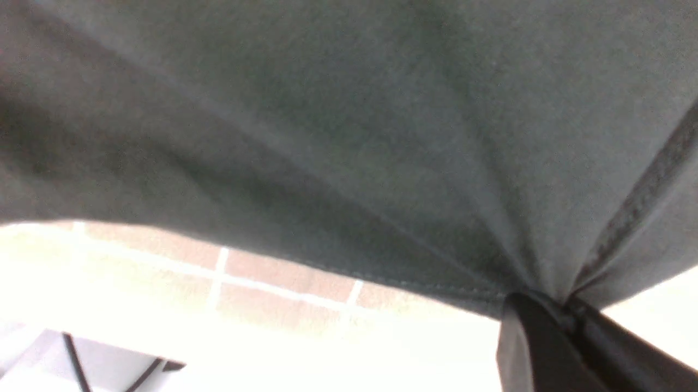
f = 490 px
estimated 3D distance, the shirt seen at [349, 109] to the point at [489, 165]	3.9 cm
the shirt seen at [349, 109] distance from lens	12.9 cm
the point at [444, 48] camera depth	12.3 cm
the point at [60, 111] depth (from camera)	13.5 cm
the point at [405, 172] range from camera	13.3 cm
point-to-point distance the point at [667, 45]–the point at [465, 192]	5.9 cm
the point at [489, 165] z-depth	12.8 cm
